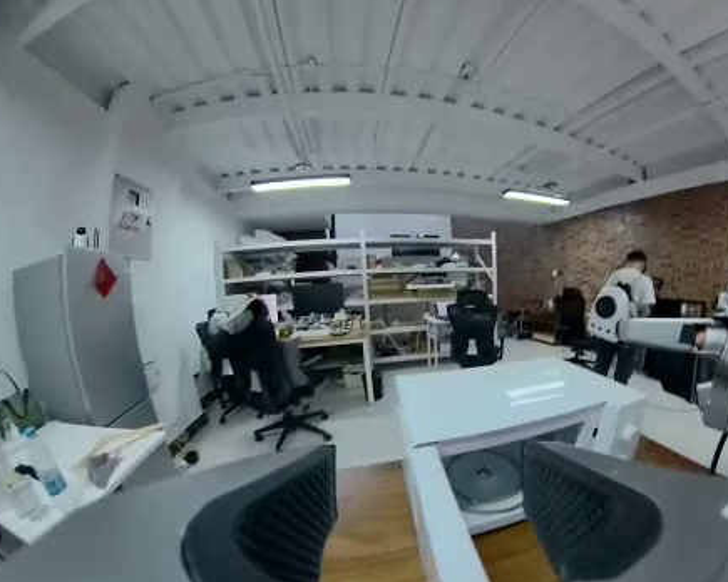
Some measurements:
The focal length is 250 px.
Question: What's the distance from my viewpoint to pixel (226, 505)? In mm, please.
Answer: about 47 mm

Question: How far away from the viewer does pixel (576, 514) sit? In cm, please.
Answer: about 3.6 cm

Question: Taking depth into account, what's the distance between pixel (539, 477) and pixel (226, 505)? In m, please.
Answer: about 0.092 m

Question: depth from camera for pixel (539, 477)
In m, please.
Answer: about 0.056 m

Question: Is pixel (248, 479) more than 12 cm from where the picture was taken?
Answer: nope

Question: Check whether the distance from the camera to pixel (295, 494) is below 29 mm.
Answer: nope

